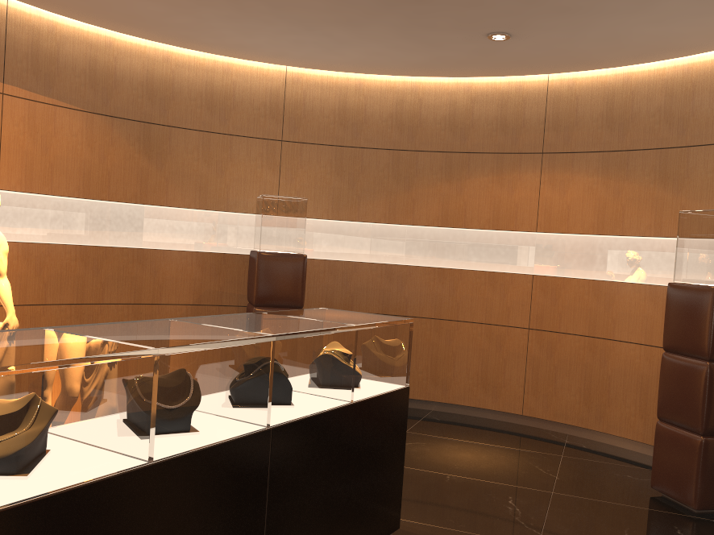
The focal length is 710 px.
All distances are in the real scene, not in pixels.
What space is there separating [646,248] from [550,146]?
4.35 ft

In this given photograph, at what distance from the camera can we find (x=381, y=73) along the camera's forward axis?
277 inches

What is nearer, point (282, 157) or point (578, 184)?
point (578, 184)

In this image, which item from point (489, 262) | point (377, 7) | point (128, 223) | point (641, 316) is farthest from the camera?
point (489, 262)

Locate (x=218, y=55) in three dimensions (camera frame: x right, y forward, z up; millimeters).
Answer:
(-1322, 6868, 2023)

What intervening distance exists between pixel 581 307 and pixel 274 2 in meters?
3.72

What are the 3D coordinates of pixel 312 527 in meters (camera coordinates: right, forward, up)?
(-0.20, 3.16, -1.15)

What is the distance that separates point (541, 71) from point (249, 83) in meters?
2.77

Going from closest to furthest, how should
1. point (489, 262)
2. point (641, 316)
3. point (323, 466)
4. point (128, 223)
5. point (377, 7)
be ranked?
point (323, 466) < point (377, 7) < point (641, 316) < point (128, 223) < point (489, 262)

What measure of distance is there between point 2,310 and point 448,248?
4.03m

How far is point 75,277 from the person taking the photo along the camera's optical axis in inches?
244

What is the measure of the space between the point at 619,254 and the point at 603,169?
0.77 metres

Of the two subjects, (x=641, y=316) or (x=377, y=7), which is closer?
(x=377, y=7)

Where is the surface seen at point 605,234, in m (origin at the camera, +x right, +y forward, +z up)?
(2.21, 6.35, 0.30)

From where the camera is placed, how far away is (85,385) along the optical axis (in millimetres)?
2062

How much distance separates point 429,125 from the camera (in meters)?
7.14

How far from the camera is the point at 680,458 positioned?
475cm

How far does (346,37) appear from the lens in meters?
5.90

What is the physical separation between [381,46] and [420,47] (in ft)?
1.08

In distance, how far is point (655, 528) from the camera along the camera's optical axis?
4355mm

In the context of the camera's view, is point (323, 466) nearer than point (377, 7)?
Yes

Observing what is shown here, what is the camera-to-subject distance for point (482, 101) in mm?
6988

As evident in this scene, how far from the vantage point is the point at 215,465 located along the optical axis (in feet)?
8.43
